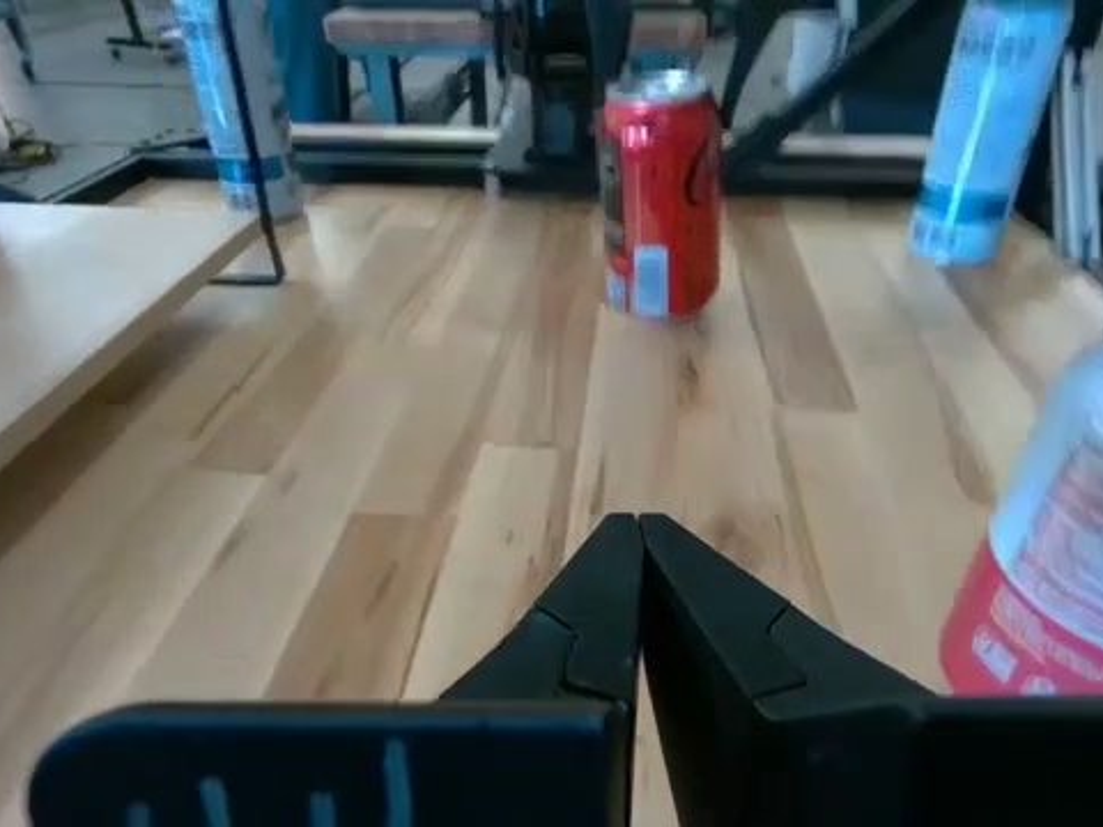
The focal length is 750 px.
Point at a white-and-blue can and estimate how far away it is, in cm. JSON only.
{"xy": [968, 152], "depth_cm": 46.1}
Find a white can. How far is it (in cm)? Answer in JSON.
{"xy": [270, 83], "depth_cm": 52.0}
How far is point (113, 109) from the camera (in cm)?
376.2
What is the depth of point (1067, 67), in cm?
52.1
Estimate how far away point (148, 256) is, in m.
0.40
